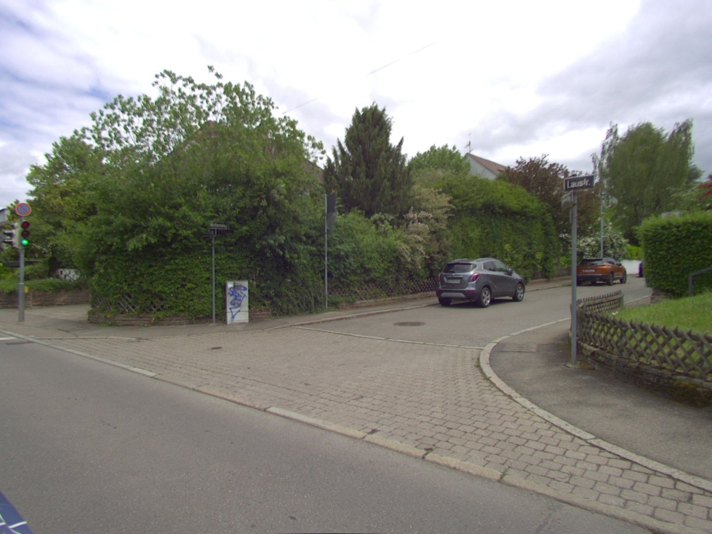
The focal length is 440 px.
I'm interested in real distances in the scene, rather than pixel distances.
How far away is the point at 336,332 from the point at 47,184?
1980 centimetres

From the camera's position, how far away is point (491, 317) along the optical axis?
1299 centimetres

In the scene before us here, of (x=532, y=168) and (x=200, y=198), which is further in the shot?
(x=532, y=168)

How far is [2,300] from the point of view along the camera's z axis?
20.5 meters

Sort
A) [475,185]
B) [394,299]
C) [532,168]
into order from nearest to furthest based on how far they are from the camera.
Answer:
1. [394,299]
2. [475,185]
3. [532,168]

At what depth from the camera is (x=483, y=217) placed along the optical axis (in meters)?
22.3

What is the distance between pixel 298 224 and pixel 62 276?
17701 millimetres

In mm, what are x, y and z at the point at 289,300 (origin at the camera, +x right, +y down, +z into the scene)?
(-2022, 971, 13309)

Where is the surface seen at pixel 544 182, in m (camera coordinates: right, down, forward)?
(11.59, -5.06, 27.93)

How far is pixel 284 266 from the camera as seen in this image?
13418 mm

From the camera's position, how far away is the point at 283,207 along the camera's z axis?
12.0 m

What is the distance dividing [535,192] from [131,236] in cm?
2337

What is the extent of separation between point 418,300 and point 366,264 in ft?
11.3

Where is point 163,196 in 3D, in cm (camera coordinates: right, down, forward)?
(-517, -184, 1162)

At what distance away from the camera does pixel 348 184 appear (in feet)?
61.1

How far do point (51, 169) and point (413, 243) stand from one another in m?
19.0

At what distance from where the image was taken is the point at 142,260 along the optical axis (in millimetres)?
11965

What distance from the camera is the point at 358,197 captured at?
801 inches

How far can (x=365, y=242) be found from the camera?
1526 centimetres

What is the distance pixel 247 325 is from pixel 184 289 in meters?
1.99

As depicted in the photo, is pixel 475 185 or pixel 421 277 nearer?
pixel 421 277

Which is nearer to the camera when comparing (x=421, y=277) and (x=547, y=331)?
(x=547, y=331)

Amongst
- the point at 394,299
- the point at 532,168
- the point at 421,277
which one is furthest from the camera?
the point at 532,168
